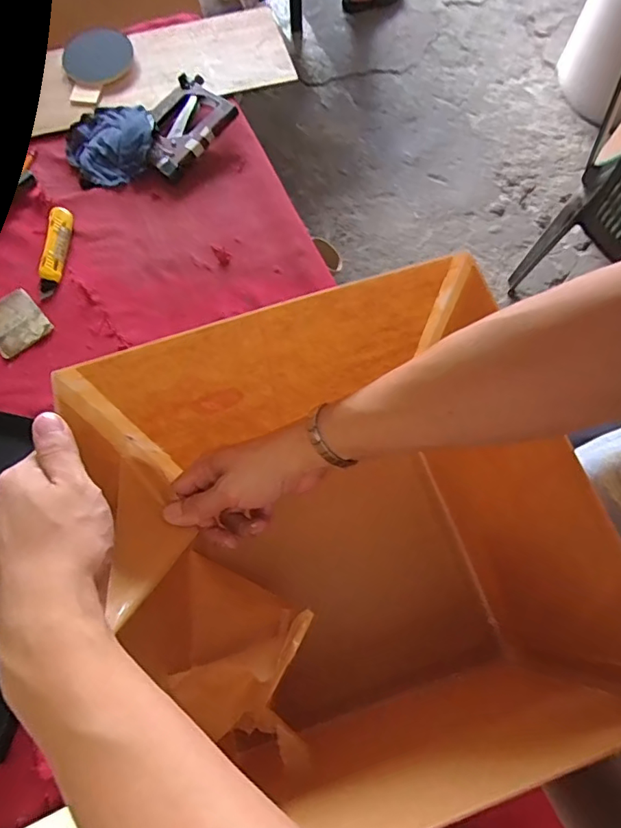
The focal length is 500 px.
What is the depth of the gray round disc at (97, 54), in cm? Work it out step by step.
Edges: (61, 58), (133, 58)
Actual size parallel to the image plane ≈ 12.6 cm
Size in the image = 133 − 61 = 72 px
Depth = focal length × actual size ÷ size in the image = 500 × 12.6 ÷ 72 = 87.5 cm
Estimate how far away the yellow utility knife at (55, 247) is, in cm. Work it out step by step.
Edges: (63, 207), (44, 300)
Actual size parallel to the image plane ≈ 13.9 cm
Size in the image = √((63 − 44)² + (300 − 207)²) = 95 px
Depth = focal length × actual size ÷ size in the image = 500 × 13.9 ÷ 95 = 73.2 cm
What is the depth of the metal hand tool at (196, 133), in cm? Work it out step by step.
Edges: (212, 92), (149, 164)
Actual size parallel to the image plane ≈ 15.7 cm
Size in the image = √((212 − 149)² + (164 − 92)²) = 96 px
Depth = focal length × actual size ÷ size in the image = 500 × 15.7 ÷ 96 = 81.8 cm
